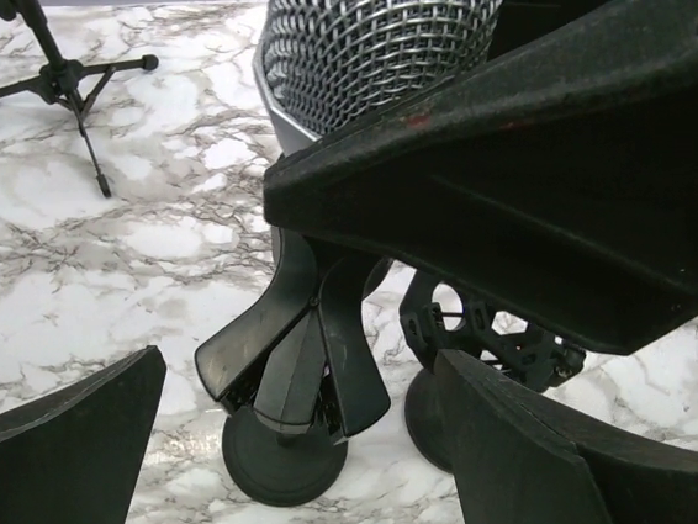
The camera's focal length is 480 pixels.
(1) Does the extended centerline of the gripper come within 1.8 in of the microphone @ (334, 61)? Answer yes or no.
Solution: No.
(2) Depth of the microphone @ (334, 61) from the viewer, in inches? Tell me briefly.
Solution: Around 3.2 in.
